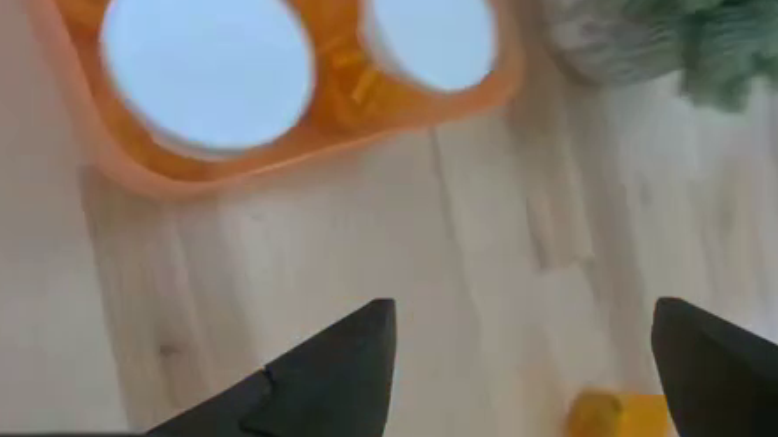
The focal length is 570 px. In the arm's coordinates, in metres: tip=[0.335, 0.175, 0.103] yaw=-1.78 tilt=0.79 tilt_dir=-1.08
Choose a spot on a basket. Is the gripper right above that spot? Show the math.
Basket: pixel (312, 140)
Going straight down, the gripper lands at: (297, 302)
Error right in the image ≈ 0.002 m
Error up in the image ≈ 0.059 m
Image right, in the arm's axes = (cos(yaw), sin(yaw)) = (cos(-1.78), sin(-1.78)) = (-0.208, -0.978)
Image up, in the arm's axes = (-sin(yaw), cos(yaw)) = (0.978, -0.208)
Move = error right × image right + error up × image up = 0.002 × (-0.208, -0.978) + 0.059 × (0.978, -0.208) = (0.057, -0.014) m
New position = tip + move = (0.335, 0.175) + (0.057, -0.014) = (0.392, 0.161) m
Length of the move = √(0.057² + (-0.014)²) = 0.059 m
Lined up (within 0.02 m)? 0.059 ≥ 0.02, so no
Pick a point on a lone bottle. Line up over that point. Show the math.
Lone bottle: pixel (622, 429)
Going straight down, the gripper lands at: (297, 302)
Error right in the image ≈ 0.145 m
Error up in the image ≈ -0.059 m
Image right, in the arm's axes = (cos(yaw), sin(yaw)) = (cos(-1.78), sin(-1.78)) = (-0.208, -0.978)
Image up, in the arm's axes = (-sin(yaw), cos(yaw)) = (0.978, -0.208)
Move = error right × image right + error up × image up = 0.145 × (-0.208, -0.978) + (-0.059) × (0.978, -0.208) = (-0.088, -0.130) m
New position = tip + move = (0.335, 0.175) + (-0.088, -0.130) = (0.247, 0.045) m
Length of the move = √((-0.088)² + (-0.130)²) = 0.157 m
Lined up already (within 0.02 m)? 0.157 ≥ 0.02, so no
